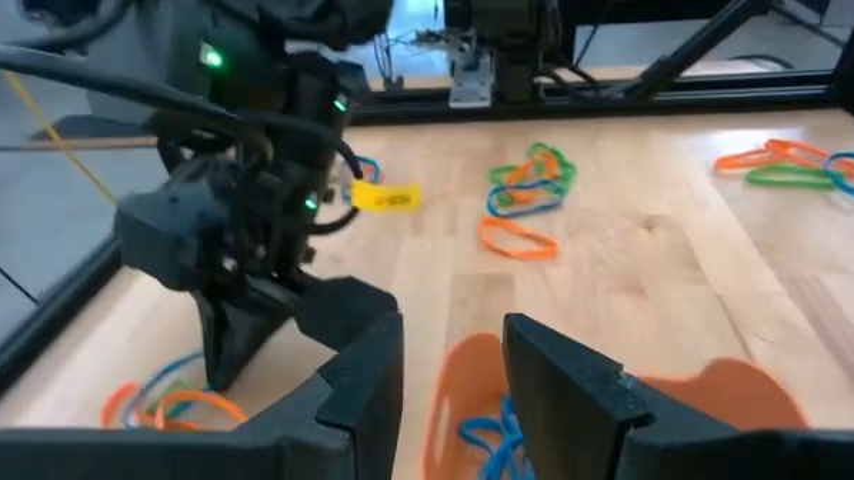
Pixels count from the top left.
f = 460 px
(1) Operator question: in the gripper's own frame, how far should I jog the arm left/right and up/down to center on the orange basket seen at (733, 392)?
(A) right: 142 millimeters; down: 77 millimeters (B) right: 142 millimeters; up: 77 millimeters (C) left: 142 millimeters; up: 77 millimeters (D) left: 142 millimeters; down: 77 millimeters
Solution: A
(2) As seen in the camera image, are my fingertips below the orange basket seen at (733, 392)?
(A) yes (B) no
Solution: B
